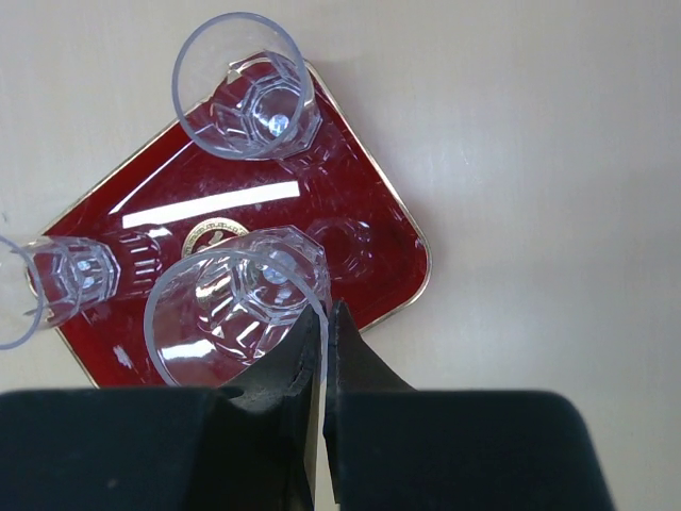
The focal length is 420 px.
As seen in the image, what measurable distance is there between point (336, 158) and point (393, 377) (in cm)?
19.1

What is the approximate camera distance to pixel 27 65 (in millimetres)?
281

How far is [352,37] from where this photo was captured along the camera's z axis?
0.808ft

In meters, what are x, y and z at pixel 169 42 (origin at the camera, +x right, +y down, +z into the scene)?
(-0.110, -0.137, 0.264)

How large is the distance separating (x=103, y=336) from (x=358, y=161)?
0.706ft

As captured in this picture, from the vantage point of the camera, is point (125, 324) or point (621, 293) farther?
point (125, 324)

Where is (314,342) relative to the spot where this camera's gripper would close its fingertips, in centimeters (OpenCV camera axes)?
(-0.2, 0.2, -4.3)

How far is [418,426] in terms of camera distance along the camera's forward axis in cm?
3.2

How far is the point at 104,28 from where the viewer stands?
0.269 metres

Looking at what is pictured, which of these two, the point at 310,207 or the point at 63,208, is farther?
the point at 63,208

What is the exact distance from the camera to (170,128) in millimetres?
260

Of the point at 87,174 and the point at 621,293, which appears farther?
the point at 87,174

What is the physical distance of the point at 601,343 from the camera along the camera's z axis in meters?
0.246

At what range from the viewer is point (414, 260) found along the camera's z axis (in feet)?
0.817

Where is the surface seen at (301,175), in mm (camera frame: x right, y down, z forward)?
(-25, -51, 260)

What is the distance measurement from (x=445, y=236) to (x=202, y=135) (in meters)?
0.146

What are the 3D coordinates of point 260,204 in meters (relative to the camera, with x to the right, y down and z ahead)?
(-0.052, -0.034, 0.266)

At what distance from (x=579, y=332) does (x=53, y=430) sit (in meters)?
0.272

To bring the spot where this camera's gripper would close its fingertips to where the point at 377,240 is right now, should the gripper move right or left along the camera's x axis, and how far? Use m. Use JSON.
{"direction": "right", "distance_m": 0.026}

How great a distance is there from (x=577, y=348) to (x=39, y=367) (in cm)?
37.4

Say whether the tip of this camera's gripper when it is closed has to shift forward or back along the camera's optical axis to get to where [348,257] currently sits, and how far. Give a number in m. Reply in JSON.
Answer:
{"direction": "forward", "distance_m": 0.112}

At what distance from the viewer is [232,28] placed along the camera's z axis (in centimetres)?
18.8

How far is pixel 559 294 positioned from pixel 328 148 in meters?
0.162

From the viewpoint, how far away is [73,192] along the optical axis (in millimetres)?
289

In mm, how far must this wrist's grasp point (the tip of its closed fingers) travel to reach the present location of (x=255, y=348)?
46
